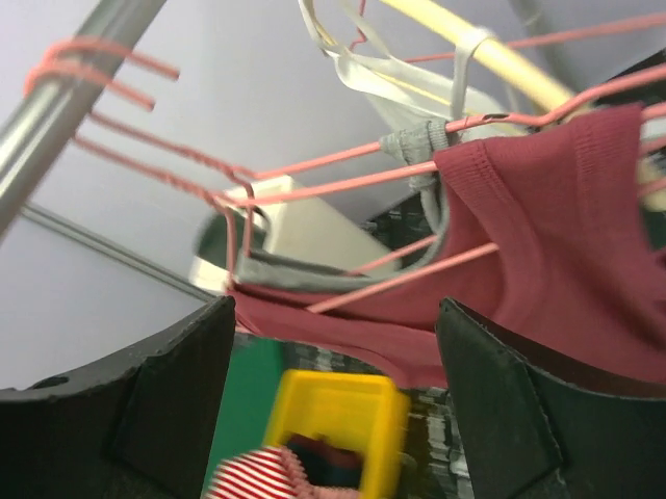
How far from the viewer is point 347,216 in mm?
920

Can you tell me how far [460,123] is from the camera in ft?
0.569

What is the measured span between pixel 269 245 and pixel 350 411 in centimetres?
31.7

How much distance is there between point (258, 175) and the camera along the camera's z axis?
82.5cm

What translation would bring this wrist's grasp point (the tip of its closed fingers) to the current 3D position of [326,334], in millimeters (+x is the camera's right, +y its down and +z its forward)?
(-7, 48, 195)

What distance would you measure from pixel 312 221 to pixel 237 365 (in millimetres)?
469

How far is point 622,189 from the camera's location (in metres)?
0.152

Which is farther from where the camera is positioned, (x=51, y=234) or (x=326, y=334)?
(x=51, y=234)

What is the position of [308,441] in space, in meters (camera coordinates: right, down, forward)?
(-0.044, 0.290, 0.627)

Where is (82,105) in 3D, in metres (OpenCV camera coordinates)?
(-0.101, -0.059, 0.161)

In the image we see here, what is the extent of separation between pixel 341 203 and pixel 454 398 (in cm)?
77.8

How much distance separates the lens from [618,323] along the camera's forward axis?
10.34 inches

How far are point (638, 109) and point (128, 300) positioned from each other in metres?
1.067

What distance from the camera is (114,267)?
3.279 ft

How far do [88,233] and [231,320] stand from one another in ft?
3.254

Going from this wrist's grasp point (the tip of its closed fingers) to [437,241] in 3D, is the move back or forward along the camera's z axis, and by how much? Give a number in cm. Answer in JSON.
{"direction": "forward", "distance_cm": 7.4}

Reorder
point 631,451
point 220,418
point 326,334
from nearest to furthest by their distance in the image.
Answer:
1. point 631,451
2. point 326,334
3. point 220,418

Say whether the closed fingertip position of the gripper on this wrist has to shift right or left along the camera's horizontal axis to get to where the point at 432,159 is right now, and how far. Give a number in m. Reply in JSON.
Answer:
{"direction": "right", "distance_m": 0.043}

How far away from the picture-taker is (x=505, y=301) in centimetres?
24.3

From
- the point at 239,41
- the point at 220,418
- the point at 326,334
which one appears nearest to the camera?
the point at 326,334

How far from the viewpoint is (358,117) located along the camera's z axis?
0.725 meters

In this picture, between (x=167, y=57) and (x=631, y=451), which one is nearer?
(x=631, y=451)

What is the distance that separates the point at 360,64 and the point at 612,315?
1.025ft

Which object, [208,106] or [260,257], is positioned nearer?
[260,257]

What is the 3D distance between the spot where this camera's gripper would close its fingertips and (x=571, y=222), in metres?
0.111

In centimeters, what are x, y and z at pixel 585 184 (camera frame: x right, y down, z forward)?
(9.3, -2.6, 15.1)

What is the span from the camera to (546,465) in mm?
71
